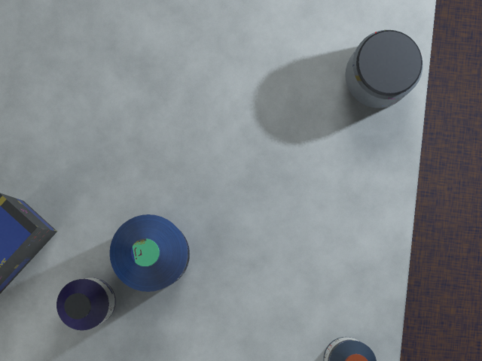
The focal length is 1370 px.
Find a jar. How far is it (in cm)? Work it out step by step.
Position in the image: (384, 68)
Opposite edges: (359, 44), (408, 92)
Apparent size = sqrt((408 - 359)**2 + (92 - 44)**2) = 69 px
True size ~ 8.5 cm
Depth = focal length * true size / apparent size = 1370 * 8.5 / 69 = 168.8 cm
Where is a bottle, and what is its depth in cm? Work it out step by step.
Position in the image: (149, 253)
Opposite edges: (120, 226), (175, 280)
Apparent size = sqrt((175 - 120)**2 + (280 - 226)**2) = 77 px
True size ~ 8.8 cm
Depth = focal length * true size / apparent size = 1370 * 8.8 / 77 = 156.6 cm
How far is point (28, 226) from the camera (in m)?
1.58
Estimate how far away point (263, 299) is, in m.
1.79
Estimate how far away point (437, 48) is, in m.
2.67
